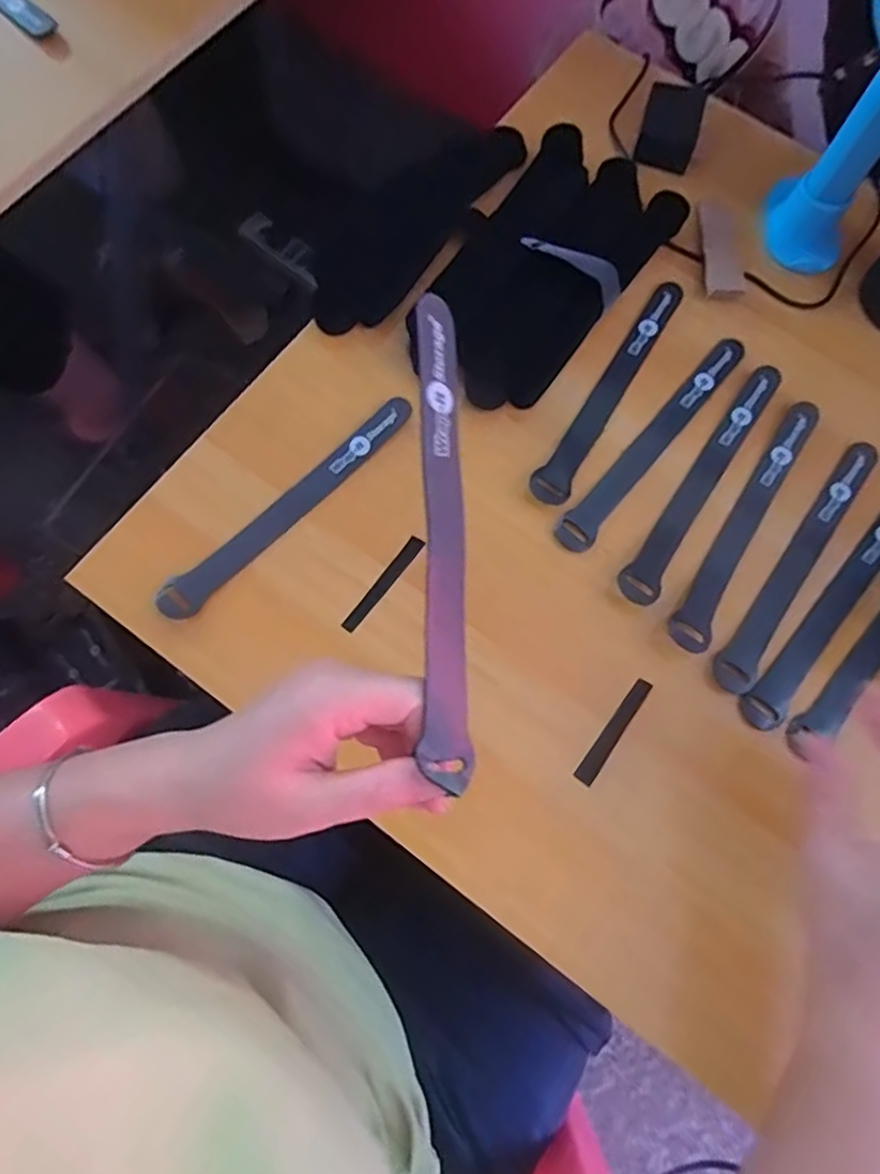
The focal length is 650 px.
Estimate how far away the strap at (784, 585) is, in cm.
40.2
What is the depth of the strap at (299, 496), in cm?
39.8
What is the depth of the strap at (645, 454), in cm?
42.1
